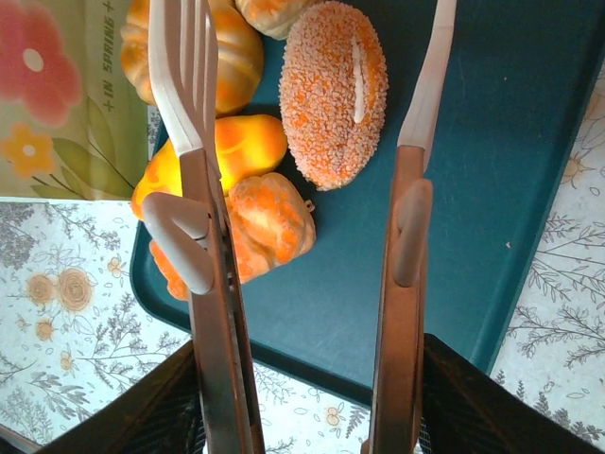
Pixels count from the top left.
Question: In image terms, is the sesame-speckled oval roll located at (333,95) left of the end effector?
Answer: no

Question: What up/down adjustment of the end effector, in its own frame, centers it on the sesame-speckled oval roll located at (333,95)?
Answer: up: 4.8 cm

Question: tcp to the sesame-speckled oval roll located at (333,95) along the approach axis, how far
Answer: 13.9 cm

